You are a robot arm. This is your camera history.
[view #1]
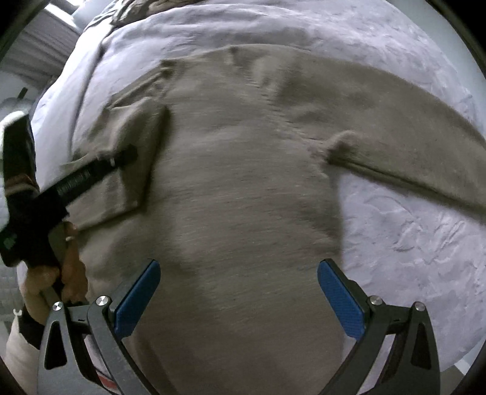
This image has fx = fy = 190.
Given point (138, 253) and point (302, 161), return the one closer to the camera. point (302, 161)
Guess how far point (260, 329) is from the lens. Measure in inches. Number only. 5.3
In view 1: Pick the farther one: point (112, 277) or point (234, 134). point (112, 277)
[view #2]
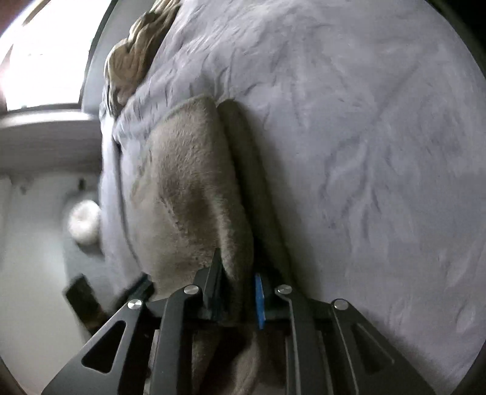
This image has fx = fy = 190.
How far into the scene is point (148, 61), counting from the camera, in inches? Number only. 11.2
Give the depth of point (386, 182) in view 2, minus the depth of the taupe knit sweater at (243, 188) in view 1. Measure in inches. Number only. -3.6
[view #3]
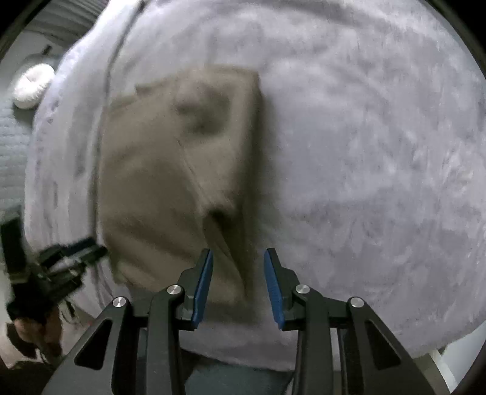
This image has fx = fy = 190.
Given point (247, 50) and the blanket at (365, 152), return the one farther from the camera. point (247, 50)
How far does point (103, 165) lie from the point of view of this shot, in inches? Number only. 7.7
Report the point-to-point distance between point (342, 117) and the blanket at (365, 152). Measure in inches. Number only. 1.6
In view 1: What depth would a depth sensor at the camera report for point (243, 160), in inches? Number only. 6.1
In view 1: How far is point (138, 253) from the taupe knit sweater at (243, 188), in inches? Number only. 5.2
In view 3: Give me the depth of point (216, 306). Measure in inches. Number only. 6.6
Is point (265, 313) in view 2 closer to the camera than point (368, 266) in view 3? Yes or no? yes
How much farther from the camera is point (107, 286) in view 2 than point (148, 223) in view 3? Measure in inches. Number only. 36.1
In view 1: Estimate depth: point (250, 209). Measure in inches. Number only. 5.9
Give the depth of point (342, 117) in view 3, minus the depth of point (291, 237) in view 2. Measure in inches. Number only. 1.6
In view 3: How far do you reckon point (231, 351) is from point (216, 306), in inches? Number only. 2.4
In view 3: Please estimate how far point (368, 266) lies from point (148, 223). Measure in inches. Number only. 8.1
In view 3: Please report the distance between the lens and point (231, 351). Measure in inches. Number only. 6.3
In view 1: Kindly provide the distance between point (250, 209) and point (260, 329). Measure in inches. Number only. 4.1
